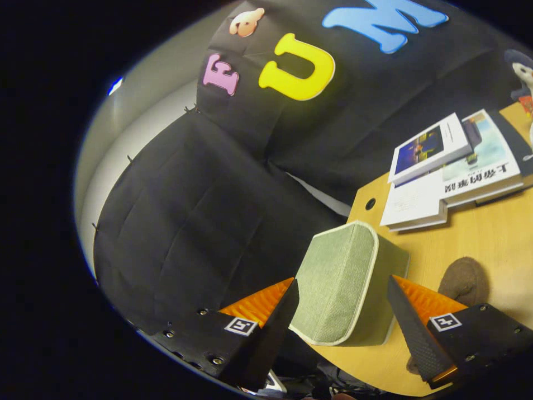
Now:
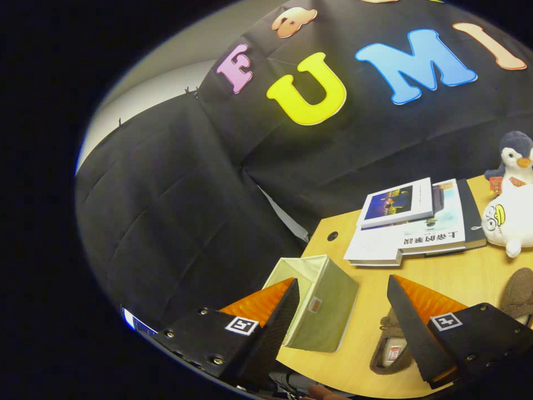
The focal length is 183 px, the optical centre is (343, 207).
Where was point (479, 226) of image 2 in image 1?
[531, 155]
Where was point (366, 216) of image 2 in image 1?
[397, 170]
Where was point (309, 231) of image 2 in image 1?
[349, 205]
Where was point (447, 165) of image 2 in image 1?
[469, 101]
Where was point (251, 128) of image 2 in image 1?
[260, 121]
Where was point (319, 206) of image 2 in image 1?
[351, 175]
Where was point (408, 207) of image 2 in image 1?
[440, 148]
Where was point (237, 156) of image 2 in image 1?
[257, 150]
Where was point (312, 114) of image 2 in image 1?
[309, 87]
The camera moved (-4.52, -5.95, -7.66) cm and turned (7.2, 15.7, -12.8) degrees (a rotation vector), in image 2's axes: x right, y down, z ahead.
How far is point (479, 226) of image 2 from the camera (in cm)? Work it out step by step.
Same point in image 1: (531, 155)
Lens distortion: too large to triangulate
Depth ≈ 35.2 cm
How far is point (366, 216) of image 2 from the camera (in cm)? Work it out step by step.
Same point in image 1: (397, 170)
Lens distortion: too large to triangulate
Depth ≈ 56.5 cm
